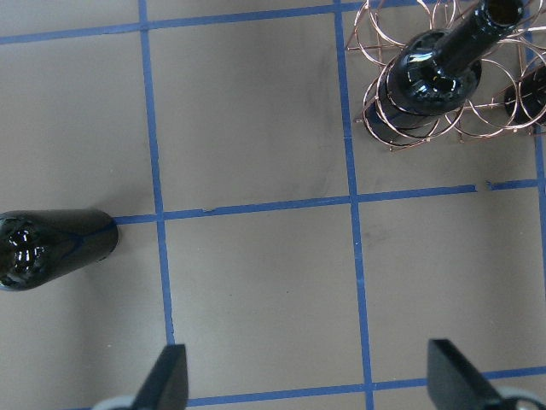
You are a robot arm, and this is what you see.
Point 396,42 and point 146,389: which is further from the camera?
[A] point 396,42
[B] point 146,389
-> A
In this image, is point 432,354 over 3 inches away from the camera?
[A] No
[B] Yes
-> B
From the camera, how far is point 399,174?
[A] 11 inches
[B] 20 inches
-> B
